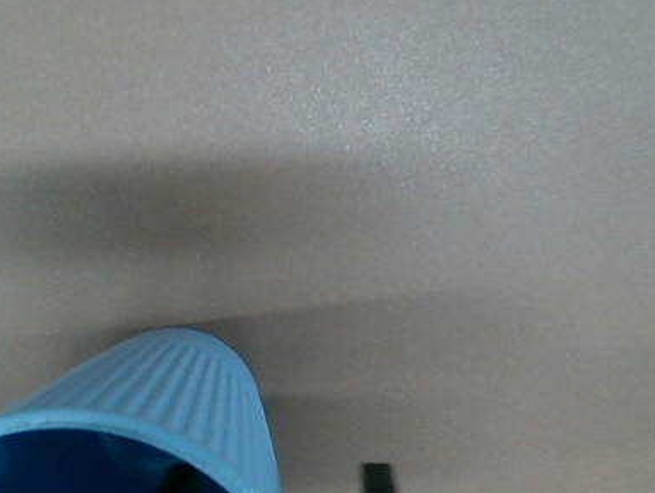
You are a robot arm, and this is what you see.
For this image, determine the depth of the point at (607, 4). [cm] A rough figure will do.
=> 21 cm.
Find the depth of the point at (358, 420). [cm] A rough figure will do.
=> Around 22 cm.
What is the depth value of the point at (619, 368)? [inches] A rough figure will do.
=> Its depth is about 9 in.
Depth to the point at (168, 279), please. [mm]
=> The point at (168, 279) sits about 215 mm away.
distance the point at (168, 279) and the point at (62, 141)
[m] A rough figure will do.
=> My estimate is 0.05 m.
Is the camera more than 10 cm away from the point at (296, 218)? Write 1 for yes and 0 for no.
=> 1
